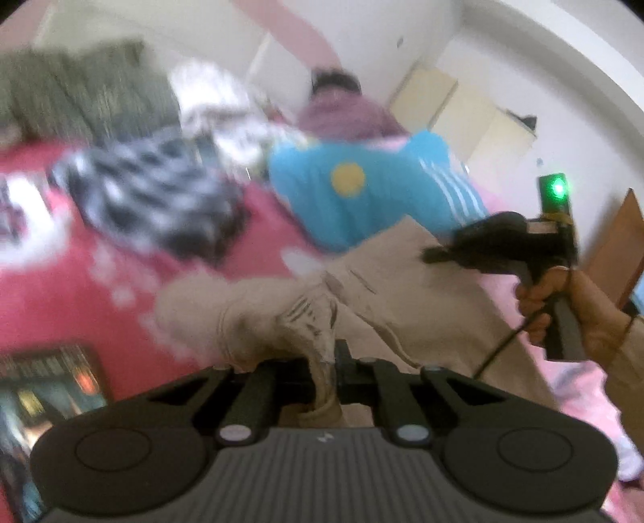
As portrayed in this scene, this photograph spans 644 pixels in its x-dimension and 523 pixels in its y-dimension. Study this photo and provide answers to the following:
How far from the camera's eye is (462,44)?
1972 millimetres

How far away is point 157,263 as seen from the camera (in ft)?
0.76

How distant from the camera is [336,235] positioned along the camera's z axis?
19.42 inches

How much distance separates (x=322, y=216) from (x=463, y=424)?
1.489 feet

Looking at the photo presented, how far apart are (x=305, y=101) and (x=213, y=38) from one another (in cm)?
53.9

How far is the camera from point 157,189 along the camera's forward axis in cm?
29.2

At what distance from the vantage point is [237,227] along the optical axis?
0.36 meters

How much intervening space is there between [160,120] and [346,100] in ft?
2.48

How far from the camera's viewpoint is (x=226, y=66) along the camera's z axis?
666mm

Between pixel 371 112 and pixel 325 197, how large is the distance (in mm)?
670

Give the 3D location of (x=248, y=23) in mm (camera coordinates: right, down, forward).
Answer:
(-218, -732, 620)

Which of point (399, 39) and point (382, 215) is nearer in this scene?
point (382, 215)

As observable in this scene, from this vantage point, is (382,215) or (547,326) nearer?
(547,326)

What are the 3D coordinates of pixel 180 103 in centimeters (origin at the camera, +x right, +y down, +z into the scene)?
(-26.4, -31.6, 44.2)

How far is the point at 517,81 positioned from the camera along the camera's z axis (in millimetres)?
1824

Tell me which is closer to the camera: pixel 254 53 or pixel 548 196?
pixel 548 196

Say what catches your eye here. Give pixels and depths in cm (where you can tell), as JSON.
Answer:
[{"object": "beige garment", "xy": [402, 290]}, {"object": "grey-green patterned cloth", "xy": [72, 88]}, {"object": "blue shirt", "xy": [362, 193], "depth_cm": 46.3}, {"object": "black-and-white checked cloth", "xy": [153, 200], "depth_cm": 26.4}, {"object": "red blanket", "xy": [100, 281], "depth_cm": 17.1}]

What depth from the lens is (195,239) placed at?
0.24 m
